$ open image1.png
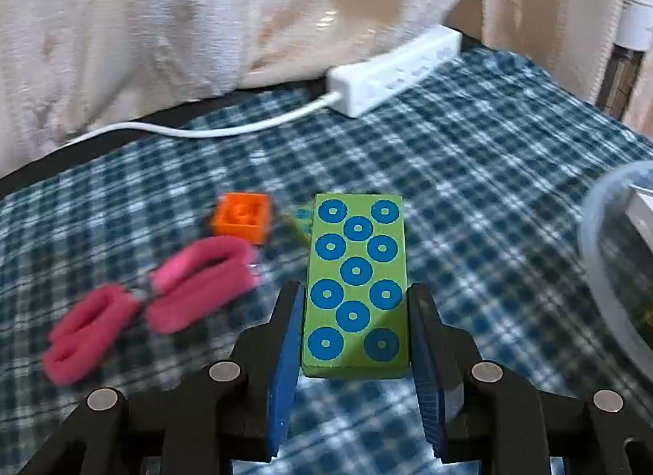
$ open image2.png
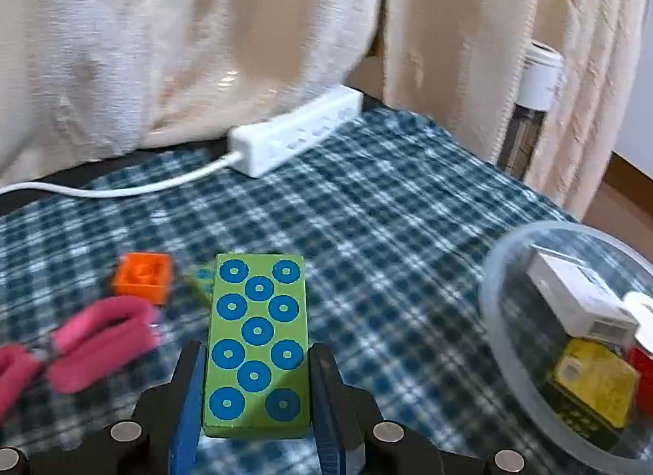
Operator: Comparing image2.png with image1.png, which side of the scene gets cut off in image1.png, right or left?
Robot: right
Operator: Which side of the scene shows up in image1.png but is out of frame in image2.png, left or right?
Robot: left
